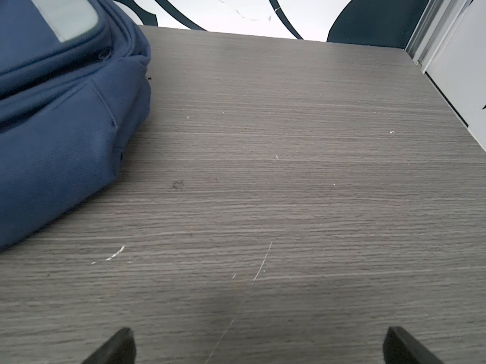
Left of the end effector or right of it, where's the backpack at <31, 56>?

Left.

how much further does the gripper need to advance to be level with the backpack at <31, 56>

11 cm.

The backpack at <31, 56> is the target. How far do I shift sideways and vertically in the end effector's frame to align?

14 cm to the left; 9 cm up.

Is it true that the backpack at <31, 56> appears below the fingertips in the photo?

No.

